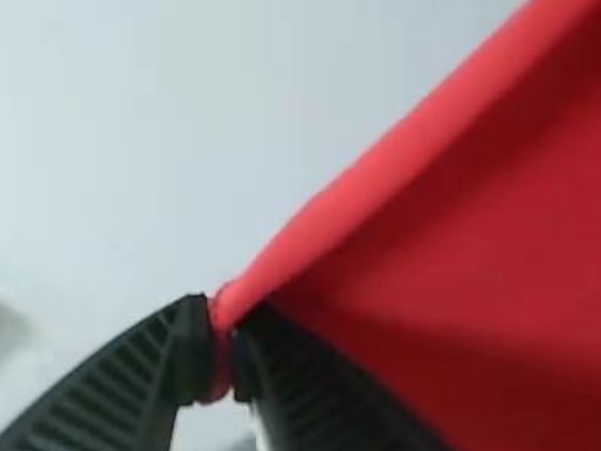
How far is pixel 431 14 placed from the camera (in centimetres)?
44.8

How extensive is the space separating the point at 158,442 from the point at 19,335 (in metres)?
0.525

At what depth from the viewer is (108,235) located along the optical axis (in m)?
0.529

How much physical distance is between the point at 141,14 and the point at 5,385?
1.187 ft

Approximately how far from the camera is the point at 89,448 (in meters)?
0.091

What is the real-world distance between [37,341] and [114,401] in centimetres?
52.5

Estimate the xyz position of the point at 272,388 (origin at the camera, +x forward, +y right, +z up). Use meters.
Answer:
(0.106, -0.004, -0.025)

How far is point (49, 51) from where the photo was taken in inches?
17.61

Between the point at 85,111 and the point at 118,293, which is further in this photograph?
the point at 118,293

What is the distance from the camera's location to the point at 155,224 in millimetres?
526

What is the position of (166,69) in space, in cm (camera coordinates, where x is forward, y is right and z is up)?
(46.0, -9.1, 10.6)

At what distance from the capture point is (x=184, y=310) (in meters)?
0.127

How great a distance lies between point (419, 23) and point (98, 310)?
338mm

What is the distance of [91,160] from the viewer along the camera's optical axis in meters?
0.494

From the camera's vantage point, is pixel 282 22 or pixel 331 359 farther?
pixel 282 22

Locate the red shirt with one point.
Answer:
[532,255]

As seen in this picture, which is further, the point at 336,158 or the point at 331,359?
the point at 336,158

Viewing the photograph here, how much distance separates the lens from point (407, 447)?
93mm
